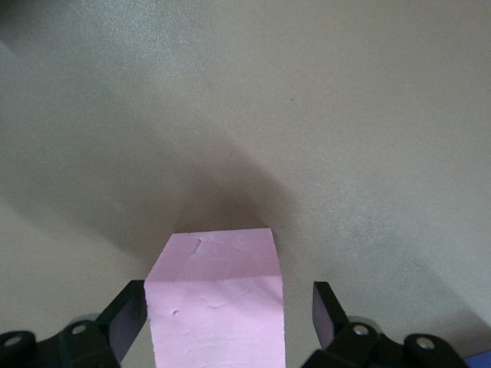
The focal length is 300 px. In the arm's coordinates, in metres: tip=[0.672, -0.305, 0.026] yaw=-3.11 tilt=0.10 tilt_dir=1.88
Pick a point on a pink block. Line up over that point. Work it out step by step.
Pink block: pixel (215, 307)
Where the gripper would land: (229, 299)
Gap right in the picture ≈ -0.005 m
Gap up in the picture ≈ 0.013 m (measured parallel to the ground, though from here the point appears below the landing spot)
Picture right, in the arm's axes = (cos(yaw), sin(yaw)) = (cos(-3.11), sin(-3.11)) = (-1.000, -0.032)
Picture up, in the arm's axes = (-sin(yaw), cos(yaw)) = (0.032, -1.000)
Move = gap right × picture right + gap up × picture up = -0.005 × (-1.000, -0.032) + 0.013 × (0.032, -1.000) = (0.005, -0.013) m
Goal = tip + move = (0.672, -0.305) + (0.005, -0.013) = (0.677, -0.318) m
Distance to move = √(0.005² + (-0.013)²) = 0.014 m
Lined up before moving (within 0.02 m)? 0.014 < 0.02, so yes
